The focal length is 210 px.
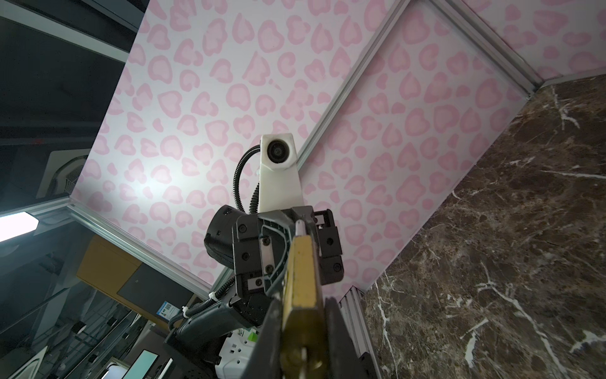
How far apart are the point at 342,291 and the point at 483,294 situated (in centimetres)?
43.8

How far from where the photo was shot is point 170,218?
2.262 ft

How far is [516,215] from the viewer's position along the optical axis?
0.400 m

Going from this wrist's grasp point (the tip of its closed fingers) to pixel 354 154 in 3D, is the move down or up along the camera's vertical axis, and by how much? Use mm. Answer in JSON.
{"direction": "up", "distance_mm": 151}

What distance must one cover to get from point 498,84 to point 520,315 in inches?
21.69

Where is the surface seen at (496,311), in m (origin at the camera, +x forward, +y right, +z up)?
(0.345, 0.318, -0.185)

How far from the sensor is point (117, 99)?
615mm

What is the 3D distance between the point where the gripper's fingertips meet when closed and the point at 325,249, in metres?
0.121

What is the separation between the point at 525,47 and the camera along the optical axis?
50.1 cm

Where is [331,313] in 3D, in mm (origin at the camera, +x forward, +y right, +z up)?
(75, 11, -41)

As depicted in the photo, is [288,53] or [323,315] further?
[288,53]

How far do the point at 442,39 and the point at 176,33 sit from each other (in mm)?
708

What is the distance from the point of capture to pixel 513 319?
0.322 meters

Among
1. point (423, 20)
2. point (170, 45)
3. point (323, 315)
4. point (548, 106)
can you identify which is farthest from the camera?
point (170, 45)

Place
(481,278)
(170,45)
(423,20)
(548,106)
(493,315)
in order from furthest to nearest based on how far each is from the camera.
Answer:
(170,45) → (423,20) → (548,106) → (481,278) → (493,315)

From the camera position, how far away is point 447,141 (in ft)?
2.019

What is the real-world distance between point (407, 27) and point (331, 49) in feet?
0.662

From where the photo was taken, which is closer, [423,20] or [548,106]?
[548,106]

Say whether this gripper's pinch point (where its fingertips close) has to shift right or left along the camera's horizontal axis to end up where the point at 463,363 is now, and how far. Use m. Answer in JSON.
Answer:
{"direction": "right", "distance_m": 0.265}

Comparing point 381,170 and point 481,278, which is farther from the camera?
point 381,170

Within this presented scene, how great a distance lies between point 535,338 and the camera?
291 millimetres

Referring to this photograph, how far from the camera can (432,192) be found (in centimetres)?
65.0

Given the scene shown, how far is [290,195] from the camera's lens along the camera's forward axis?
0.689ft

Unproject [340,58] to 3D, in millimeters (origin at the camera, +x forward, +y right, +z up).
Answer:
(574, 105, 334)

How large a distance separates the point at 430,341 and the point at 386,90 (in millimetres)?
564

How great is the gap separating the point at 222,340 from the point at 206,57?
25.52 inches

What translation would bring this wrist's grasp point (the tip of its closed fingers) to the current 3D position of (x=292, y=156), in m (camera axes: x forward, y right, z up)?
(0.122, -0.008, 0.083)
